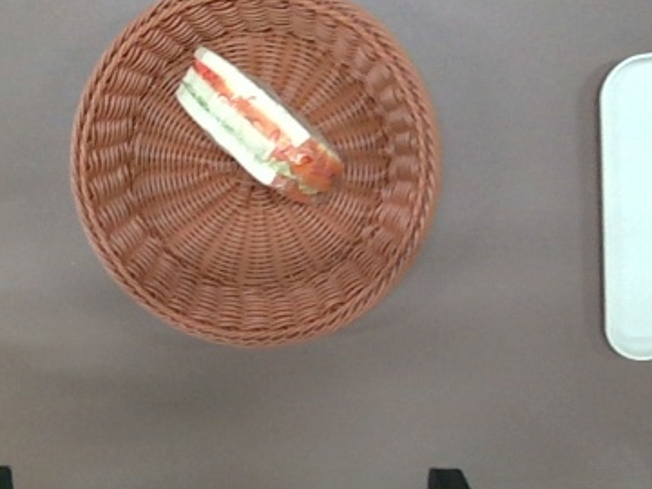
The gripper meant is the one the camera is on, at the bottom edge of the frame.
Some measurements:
- Along the direction of approach, how far does the sandwich near (259,124) lie ahead of the tips (inches)? Reply in plain English.
- 13.8 inches.
- Looking through the wrist camera, do I go up or down to face the sandwich near (259,124) head-on? Reply in plain English.
- Needs to go up.
